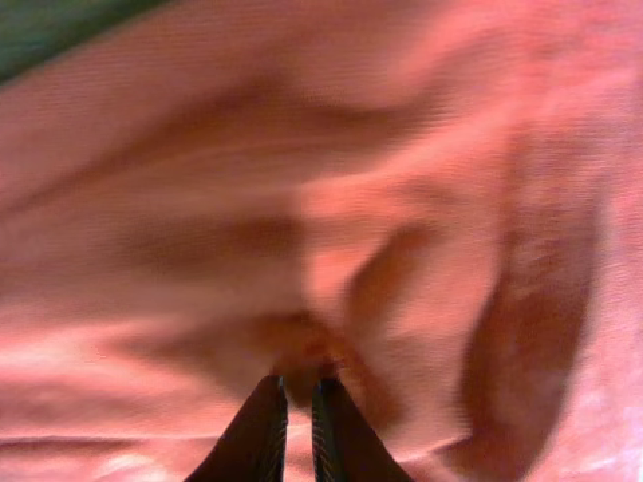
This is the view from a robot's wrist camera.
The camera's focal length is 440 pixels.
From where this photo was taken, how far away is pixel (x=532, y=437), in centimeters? 11.1 cm
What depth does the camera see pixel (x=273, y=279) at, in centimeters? 9.6 cm
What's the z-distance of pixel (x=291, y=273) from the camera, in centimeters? 9.5 cm
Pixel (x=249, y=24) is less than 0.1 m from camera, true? Yes
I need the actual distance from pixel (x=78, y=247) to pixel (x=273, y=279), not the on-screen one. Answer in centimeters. 4.6 cm
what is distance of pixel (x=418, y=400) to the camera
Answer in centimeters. 10.5 cm
